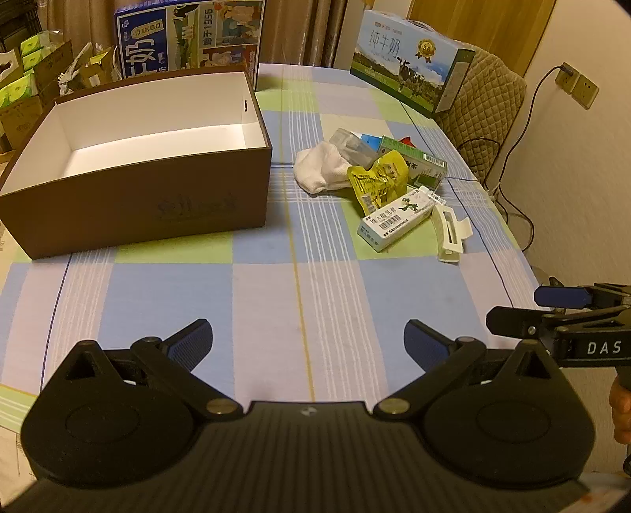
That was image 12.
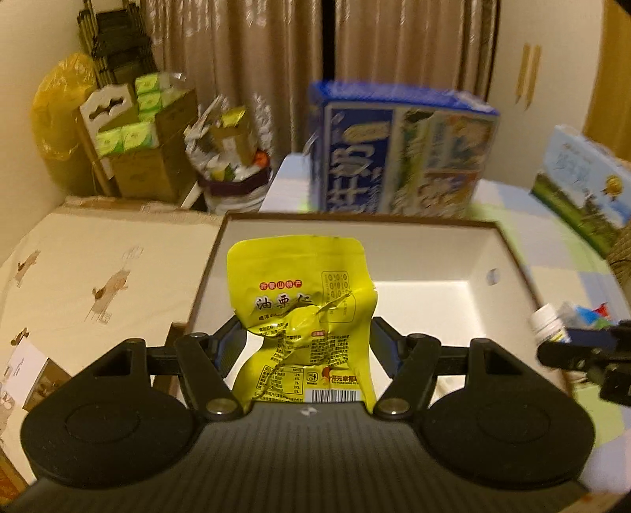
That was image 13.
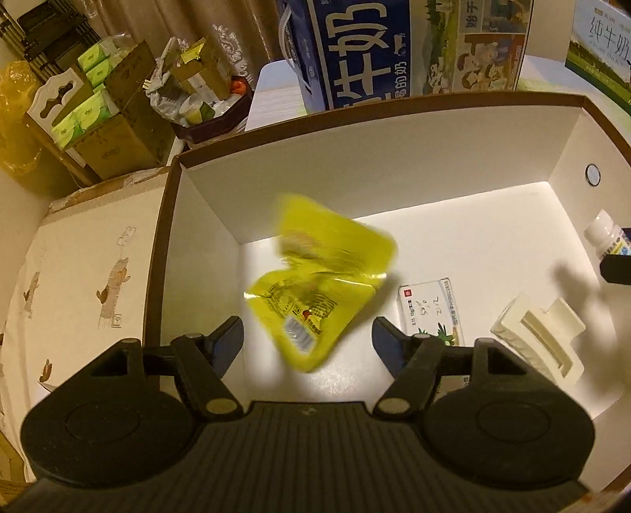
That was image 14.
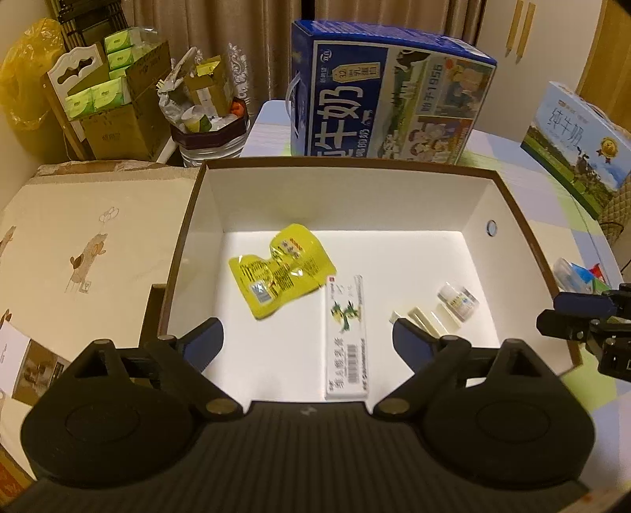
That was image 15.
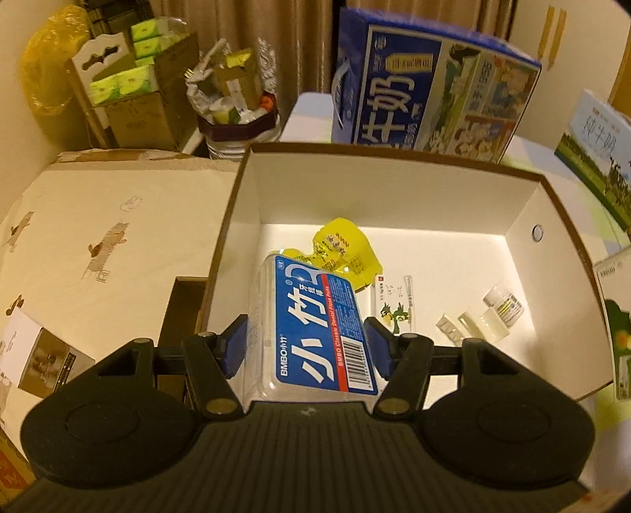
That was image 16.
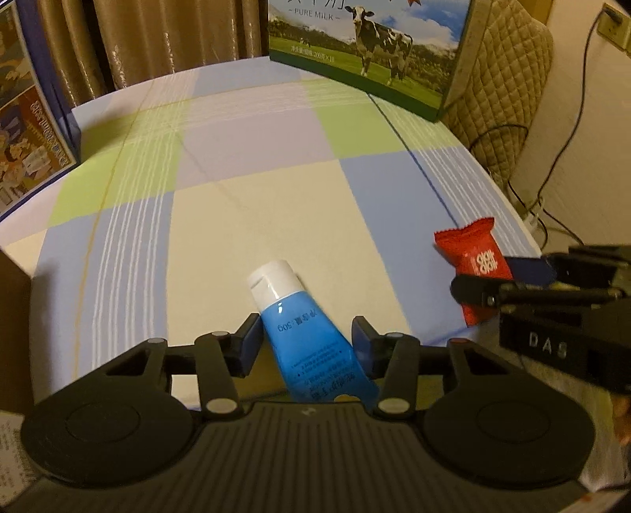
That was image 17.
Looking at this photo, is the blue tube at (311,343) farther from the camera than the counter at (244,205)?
No
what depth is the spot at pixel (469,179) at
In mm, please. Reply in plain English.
Somewhere near 253 mm.
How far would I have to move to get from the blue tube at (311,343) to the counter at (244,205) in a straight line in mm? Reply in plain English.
Around 130 mm.
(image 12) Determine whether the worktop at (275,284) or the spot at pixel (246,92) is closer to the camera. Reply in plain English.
The worktop at (275,284) is nearer.
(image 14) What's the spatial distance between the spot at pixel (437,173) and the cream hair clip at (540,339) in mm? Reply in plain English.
About 156 mm.
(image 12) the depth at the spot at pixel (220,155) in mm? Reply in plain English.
It's 258 mm away.
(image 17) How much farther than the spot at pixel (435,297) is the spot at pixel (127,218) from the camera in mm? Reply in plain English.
by 28 mm
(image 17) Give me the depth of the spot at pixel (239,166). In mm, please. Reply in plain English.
Somewhere near 248 mm.
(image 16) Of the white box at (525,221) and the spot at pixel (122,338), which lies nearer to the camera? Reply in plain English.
That's the white box at (525,221).
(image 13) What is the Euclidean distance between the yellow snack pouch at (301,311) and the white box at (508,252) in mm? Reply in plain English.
The distance is about 296 mm.
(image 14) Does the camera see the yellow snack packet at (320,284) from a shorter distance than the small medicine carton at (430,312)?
No
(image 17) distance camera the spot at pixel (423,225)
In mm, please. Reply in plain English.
About 218 mm from the camera.
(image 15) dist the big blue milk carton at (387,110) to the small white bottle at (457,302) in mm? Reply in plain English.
Best guess: 258 mm.
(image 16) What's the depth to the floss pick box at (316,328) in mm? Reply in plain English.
Approximately 124 mm.
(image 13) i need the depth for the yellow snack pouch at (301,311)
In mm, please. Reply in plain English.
About 136 mm from the camera.
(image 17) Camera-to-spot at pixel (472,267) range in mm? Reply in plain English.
Its depth is about 172 mm.
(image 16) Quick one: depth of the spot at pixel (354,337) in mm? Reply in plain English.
Somewhere near 129 mm.
